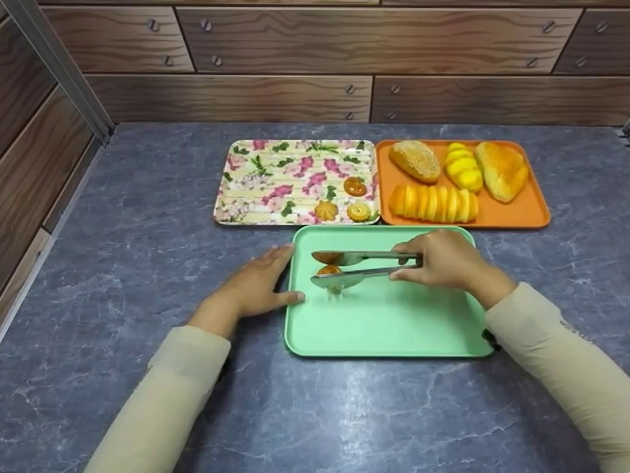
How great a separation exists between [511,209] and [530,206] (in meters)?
0.04

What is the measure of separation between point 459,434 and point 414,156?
0.45 meters

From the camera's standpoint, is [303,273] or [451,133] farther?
[451,133]

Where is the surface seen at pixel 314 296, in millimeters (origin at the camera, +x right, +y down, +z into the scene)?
(-1, 93, 559)

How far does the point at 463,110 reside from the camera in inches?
29.61

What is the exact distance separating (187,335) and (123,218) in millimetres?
349

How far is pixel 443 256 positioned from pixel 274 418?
30.3cm

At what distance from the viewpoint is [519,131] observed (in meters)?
0.74

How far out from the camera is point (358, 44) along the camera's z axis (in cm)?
65.3

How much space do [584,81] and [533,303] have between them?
1.874 ft

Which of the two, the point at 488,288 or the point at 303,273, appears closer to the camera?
the point at 488,288

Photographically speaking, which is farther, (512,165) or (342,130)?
(342,130)

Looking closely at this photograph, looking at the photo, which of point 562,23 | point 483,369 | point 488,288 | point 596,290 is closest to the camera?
point 488,288

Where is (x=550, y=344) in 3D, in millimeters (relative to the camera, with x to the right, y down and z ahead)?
(252, 116, 368)

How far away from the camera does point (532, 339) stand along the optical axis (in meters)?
0.38

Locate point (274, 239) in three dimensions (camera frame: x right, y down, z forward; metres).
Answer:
(-0.069, 0.006, 0.627)

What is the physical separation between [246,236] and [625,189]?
0.72 meters

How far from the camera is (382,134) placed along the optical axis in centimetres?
75.2

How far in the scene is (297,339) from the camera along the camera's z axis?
20.47 inches

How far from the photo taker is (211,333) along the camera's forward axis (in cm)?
43.4

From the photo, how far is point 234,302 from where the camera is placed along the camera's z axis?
472 millimetres

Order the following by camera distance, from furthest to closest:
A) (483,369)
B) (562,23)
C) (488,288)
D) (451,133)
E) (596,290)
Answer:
(451,133)
(562,23)
(596,290)
(483,369)
(488,288)

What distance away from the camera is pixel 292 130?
77.6cm
